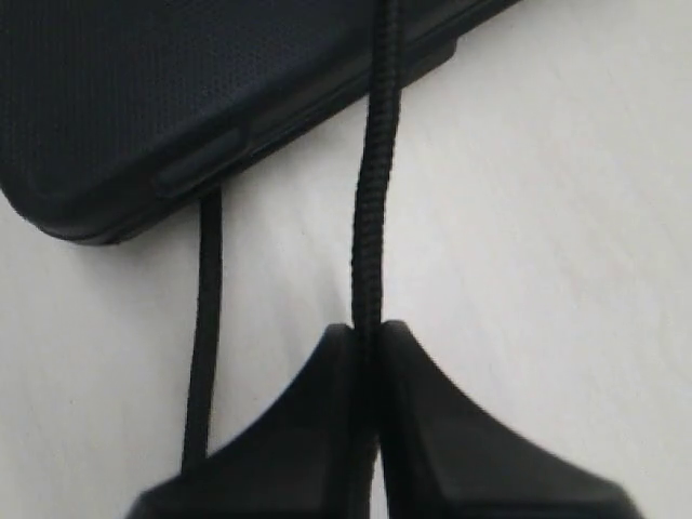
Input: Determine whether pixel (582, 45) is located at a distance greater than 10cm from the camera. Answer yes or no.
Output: Yes
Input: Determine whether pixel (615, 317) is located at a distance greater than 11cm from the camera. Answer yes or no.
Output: Yes
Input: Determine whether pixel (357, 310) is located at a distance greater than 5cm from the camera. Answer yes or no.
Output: Yes
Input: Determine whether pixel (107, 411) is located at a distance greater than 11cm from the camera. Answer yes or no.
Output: Yes
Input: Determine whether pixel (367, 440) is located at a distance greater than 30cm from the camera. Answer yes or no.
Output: No
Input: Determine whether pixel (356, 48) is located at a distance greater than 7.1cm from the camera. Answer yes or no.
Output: Yes
